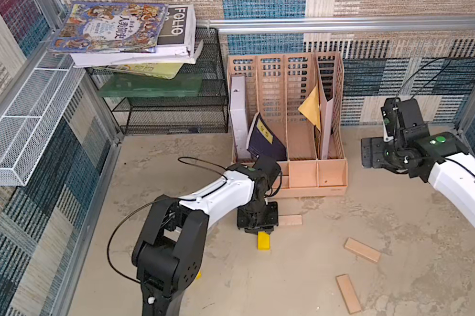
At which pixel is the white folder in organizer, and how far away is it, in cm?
(239, 107), 99.3 cm
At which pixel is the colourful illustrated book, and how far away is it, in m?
(97, 31), 0.819 m
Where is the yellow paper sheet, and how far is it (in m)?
(310, 107), 0.923 m
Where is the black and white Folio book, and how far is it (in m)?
(178, 45), 0.810 m
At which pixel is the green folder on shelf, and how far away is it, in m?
(135, 85), 0.991 m
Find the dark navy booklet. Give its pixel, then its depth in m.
(260, 135), 1.050 m
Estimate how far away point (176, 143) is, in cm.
119.8
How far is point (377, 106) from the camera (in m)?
1.217
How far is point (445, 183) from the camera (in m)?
0.561
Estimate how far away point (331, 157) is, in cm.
114.7
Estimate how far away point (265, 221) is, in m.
0.881
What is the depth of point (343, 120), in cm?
126.7
